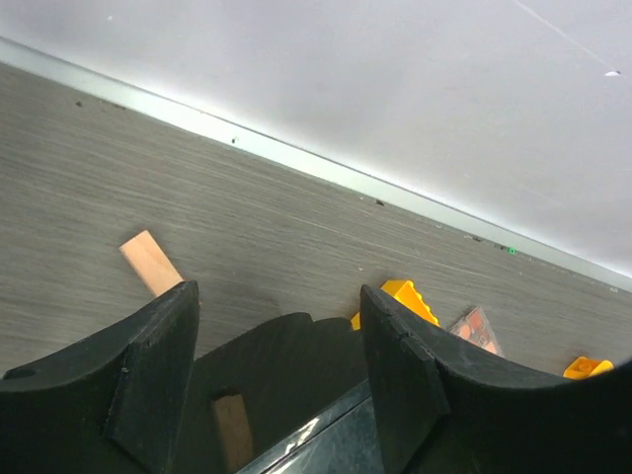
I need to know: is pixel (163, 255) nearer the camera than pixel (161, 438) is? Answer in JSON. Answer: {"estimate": false}
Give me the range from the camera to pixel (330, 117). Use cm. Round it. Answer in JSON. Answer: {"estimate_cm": 38}
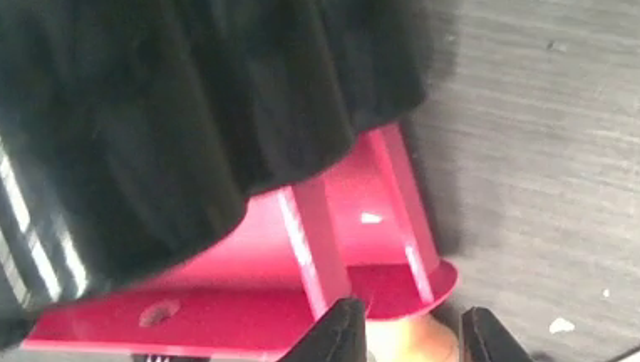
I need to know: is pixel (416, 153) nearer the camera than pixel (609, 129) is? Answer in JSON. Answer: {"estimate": false}
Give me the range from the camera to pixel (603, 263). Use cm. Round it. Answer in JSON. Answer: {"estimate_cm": 28}
